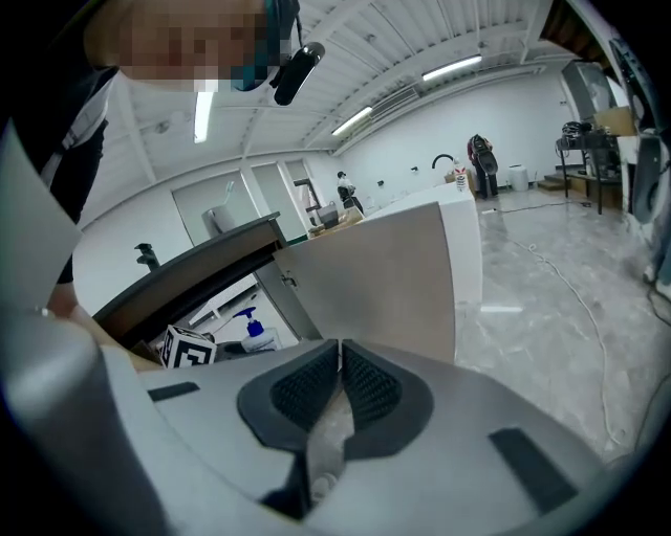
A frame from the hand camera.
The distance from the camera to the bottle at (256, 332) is 28 cm.
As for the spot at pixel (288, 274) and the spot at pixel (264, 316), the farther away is the spot at pixel (264, 316).
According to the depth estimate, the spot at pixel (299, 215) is 394 cm from the camera.
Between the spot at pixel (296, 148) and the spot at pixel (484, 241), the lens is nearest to the spot at pixel (484, 241).
